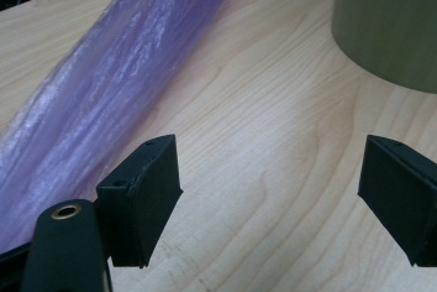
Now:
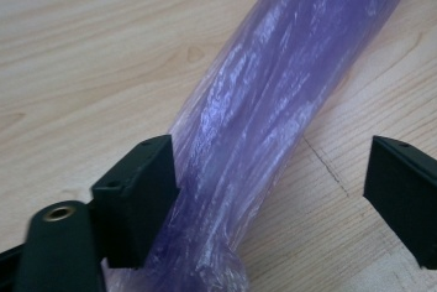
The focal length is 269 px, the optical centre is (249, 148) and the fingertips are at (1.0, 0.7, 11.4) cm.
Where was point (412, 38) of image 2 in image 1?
[213, 73]
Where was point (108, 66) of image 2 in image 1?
out of view
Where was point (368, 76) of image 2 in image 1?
[172, 111]
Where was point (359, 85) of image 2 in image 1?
[163, 122]
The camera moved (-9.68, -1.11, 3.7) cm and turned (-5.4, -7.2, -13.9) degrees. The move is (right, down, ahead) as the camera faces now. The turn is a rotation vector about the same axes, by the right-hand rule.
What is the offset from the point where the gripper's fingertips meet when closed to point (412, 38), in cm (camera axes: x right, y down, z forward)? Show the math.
In image 1: (213, 73)
Lens distortion: small
Corrected for the turn = (213, 73) rotated by (5.4, 7.2, 13.9) degrees = (269, 43)
Disparity in x = 269 - 412 = -143 px
Pixels from centre = 269 - 249 = 20 px
Depth = (focal length · move right - pixels from centre · move ahead) / disparity = (269 · (-9.68) - 20 · 3.7) / (-143) = (-2603.92 - 74) / (-143) = -2677.92 / (-143) = 18.7 cm
Right of the camera ≈ 11.5 cm
Down from the camera ≈ -7.7 cm
From the fingertips = (right, down, depth) - fingertips = (11.5, -7.7, 18.7) - (1.0, 0.7, 11.4) = (10.5, -8.4, 7.3) cm
Between the fingers? no
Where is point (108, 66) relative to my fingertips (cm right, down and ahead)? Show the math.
In image 1: out of view, so can't triangulate
Depth by eye ≈ 17.3 cm
Right of the camera ≈ -9.2 cm
Down from the camera ≈ -5.4 cm
From the fingertips = (right, down, depth) - fingertips = (-9.2, -5.4, 17.3) - (1.0, 0.7, 11.4) = (-10.2, -6.1, 5.9) cm
Between the fingers? no
